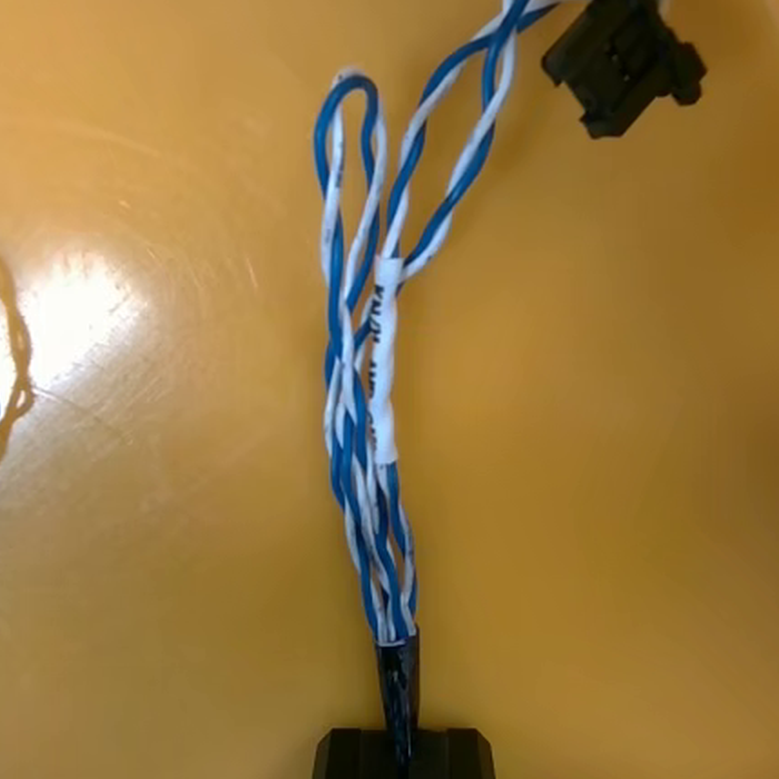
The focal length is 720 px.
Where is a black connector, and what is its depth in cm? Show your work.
Position in the image: (625, 11)
Edges: (542, 64), (660, 12)
Span in pixels = √((660 - 542)² + (64 - 12)²) = 129 px
Physical span ≈ 1.1 cm
Depth = focal length × physical span / span in pixels = 720 × 1.1 / 129 = 6.1 cm
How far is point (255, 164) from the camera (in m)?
0.076
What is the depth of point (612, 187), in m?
0.076
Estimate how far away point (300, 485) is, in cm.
8.8
